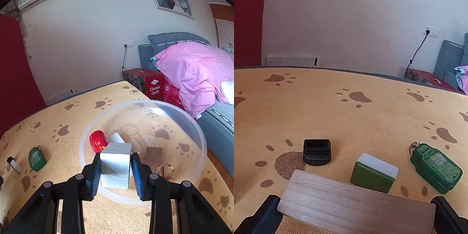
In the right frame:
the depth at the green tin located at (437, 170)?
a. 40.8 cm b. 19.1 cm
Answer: b. 19.1 cm
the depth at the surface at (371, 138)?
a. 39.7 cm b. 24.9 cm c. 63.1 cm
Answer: b. 24.9 cm
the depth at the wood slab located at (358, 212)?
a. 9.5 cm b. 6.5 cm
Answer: a. 9.5 cm
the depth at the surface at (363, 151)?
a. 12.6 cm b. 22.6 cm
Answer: b. 22.6 cm
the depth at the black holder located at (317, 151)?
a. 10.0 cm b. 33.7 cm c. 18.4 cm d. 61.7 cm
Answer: c. 18.4 cm
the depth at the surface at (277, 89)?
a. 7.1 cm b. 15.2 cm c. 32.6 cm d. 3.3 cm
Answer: c. 32.6 cm
